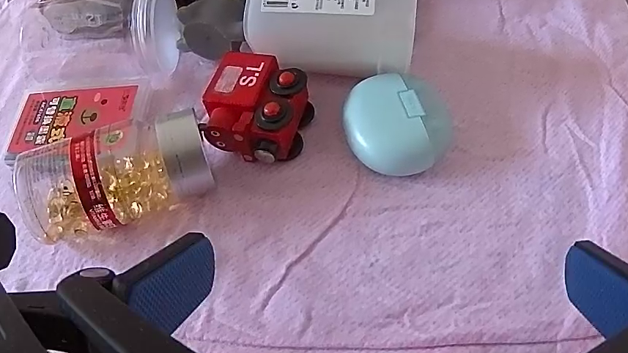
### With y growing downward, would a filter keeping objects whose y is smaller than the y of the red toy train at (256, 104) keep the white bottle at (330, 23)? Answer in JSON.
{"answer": "yes"}

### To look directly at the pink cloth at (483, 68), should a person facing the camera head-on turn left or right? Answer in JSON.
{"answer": "left"}

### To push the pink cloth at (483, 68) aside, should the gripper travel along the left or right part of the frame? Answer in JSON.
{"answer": "right"}

